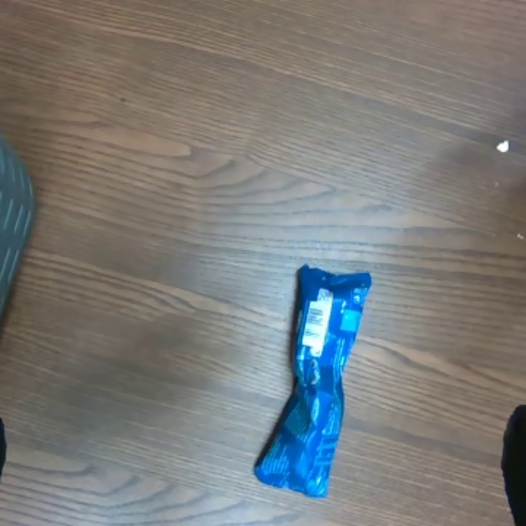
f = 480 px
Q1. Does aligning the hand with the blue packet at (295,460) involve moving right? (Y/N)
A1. Y

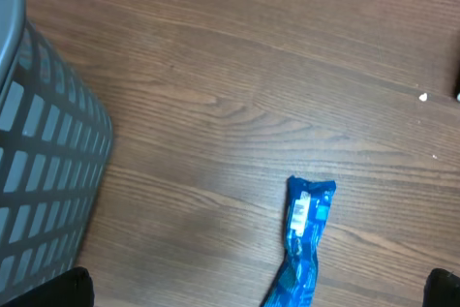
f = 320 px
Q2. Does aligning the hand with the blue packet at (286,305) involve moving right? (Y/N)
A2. Y

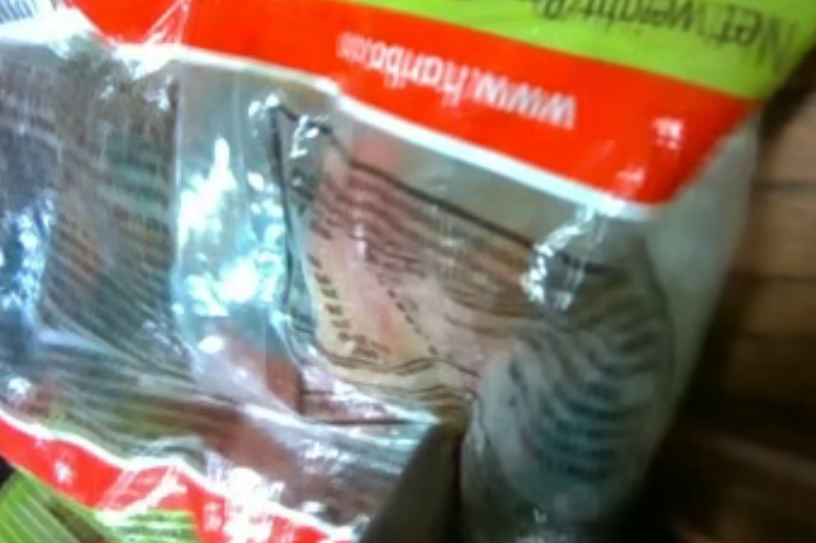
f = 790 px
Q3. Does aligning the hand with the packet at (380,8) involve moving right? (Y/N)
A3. N

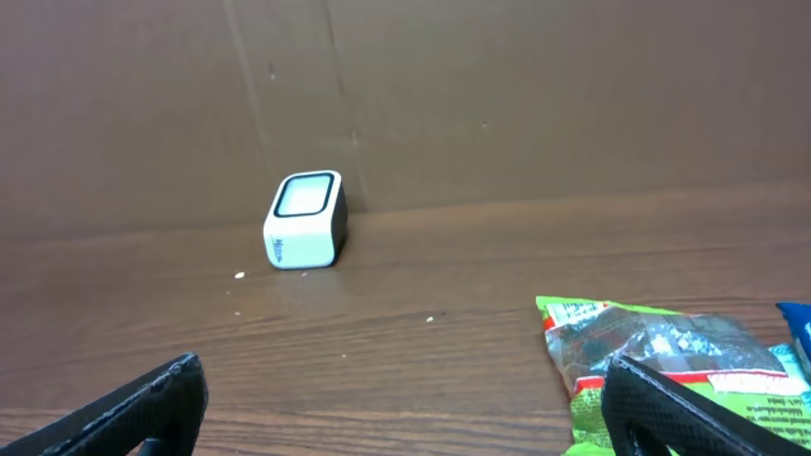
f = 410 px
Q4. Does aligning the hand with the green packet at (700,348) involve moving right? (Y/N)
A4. Y

